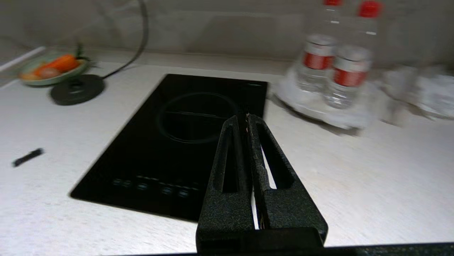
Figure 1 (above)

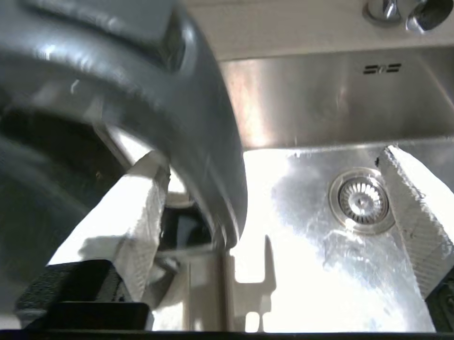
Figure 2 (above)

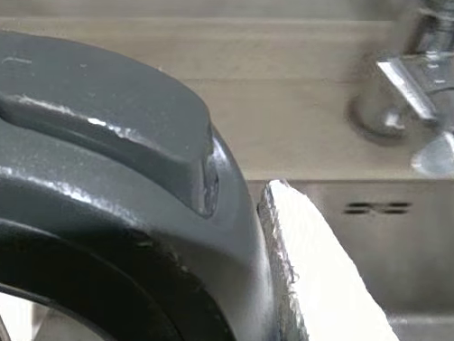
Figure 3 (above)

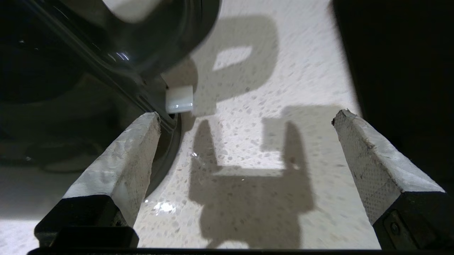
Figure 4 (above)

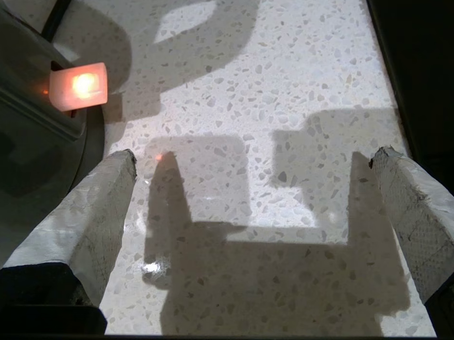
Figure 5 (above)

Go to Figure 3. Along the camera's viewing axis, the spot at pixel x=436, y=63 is 0.382 meters out.
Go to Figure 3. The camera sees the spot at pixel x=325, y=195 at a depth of 0.430 meters.
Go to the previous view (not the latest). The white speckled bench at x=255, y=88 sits 0.198 meters from the camera.
